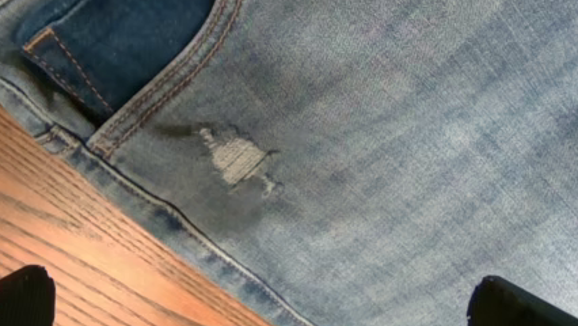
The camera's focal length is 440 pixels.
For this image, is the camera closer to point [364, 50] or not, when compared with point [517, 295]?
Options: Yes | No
No
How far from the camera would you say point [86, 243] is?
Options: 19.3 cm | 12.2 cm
19.3 cm
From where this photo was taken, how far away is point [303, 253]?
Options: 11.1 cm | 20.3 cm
20.3 cm
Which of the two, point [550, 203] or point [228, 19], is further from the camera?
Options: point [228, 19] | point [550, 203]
point [550, 203]
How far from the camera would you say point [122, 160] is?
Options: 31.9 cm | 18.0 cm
18.0 cm
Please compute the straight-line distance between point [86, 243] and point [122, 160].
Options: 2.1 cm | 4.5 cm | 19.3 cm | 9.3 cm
4.5 cm
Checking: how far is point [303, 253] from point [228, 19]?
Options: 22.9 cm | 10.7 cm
10.7 cm
